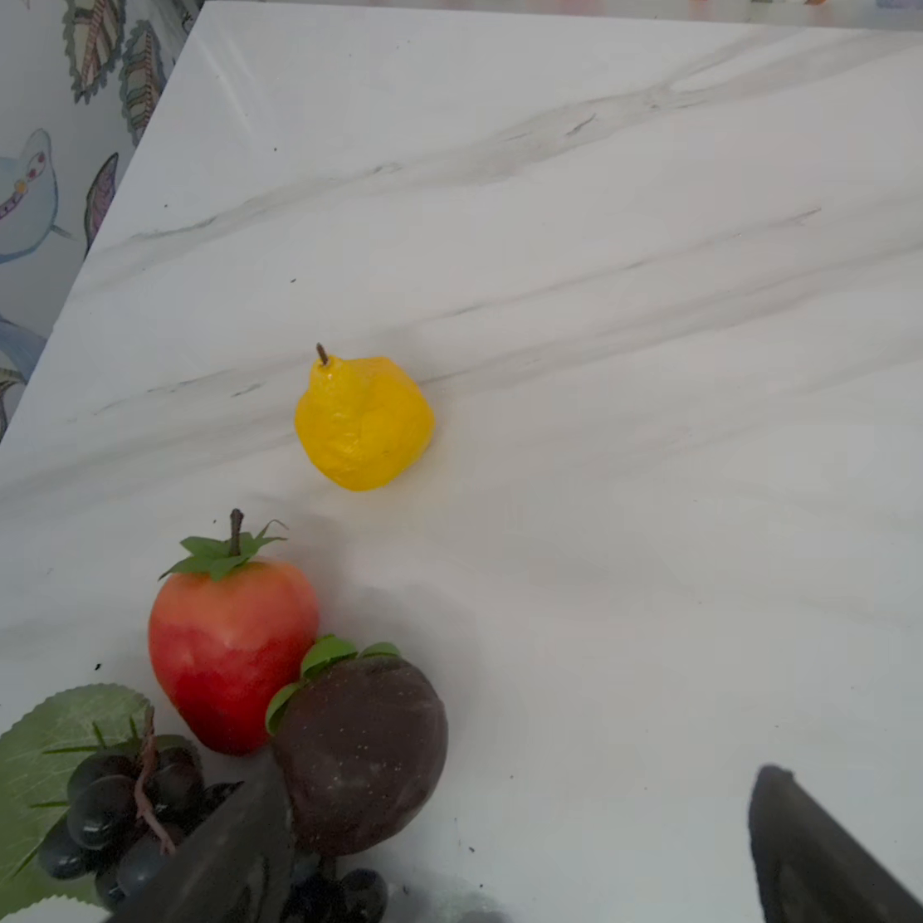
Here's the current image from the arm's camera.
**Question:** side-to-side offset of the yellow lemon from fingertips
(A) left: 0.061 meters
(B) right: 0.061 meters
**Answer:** (A)

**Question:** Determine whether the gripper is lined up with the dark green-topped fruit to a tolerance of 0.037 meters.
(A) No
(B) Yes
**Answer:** (A)

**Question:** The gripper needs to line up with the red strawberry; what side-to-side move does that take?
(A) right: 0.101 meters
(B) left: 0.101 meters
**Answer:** (B)

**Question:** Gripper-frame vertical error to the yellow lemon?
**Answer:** Up: 0.009 meters

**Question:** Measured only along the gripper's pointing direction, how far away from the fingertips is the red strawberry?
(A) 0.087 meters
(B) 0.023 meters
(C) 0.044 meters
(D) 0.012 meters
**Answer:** (A)

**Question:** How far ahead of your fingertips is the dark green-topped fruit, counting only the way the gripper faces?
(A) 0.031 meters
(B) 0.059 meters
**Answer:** (B)

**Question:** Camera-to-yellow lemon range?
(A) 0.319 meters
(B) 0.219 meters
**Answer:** (B)

